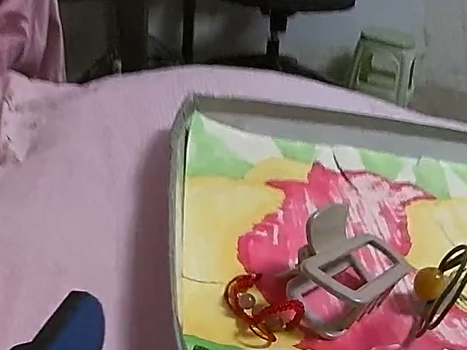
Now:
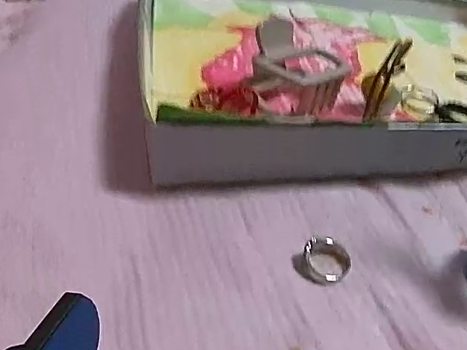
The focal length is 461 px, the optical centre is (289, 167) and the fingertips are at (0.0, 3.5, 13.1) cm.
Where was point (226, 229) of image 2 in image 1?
out of view
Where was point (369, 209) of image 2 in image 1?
out of view
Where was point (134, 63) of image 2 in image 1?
[163, 237]
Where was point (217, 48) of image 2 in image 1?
[256, 211]
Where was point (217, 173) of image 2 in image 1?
out of view
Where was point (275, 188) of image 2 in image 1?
out of view
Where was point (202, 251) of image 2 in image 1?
out of view
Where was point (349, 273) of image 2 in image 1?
out of view
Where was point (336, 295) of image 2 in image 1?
out of view
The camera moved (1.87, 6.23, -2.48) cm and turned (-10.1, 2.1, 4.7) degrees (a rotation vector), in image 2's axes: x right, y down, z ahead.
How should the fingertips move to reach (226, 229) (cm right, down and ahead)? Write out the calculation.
Same point in image 1: out of view, so can't triangulate
Depth ≈ 19.2 cm
Right of the camera = (x - centre x) * depth / focal length = (226 - 289) * 19.2 / 461 = -2.6 cm
Down from the camera = (y - centre y) * depth / focal length = (229 - 167) * 19.2 / 461 = 2.6 cm
Offset = (right, down, depth) - fingertips = (-2.6, 2.6, 19.2) - (0.0, 3.5, 13.1) = (-2.6, -0.9, 6.1) cm
Would closing now pinch that exact spot? no
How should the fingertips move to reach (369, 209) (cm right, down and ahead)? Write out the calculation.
Same point in image 1: out of view, so can't triangulate
Depth ≈ 21.7 cm
Right of the camera = (x - centre x) * depth / focal length = (369 - 289) * 21.7 / 461 = 3.8 cm
Down from the camera = (y - centre y) * depth / focal length = (209 - 167) * 21.7 / 461 = 2.0 cm
Offset = (right, down, depth) - fingertips = (3.8, 2.0, 21.7) - (0.0, 3.5, 13.1) = (3.8, -1.5, 8.6) cm
Would closing now pinch that exact spot? no
